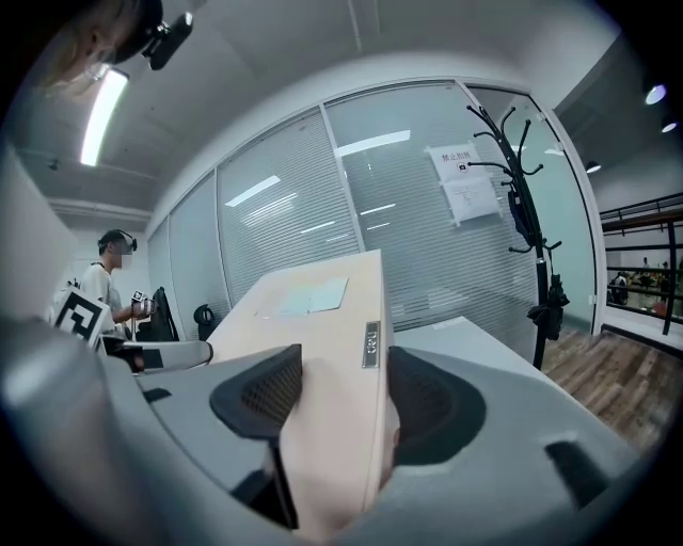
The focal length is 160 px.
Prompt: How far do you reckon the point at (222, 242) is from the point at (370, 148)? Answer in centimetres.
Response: 127.8 cm

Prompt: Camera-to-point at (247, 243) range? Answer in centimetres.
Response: 104.5 cm

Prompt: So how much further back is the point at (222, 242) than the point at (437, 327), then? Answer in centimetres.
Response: 40.2 cm

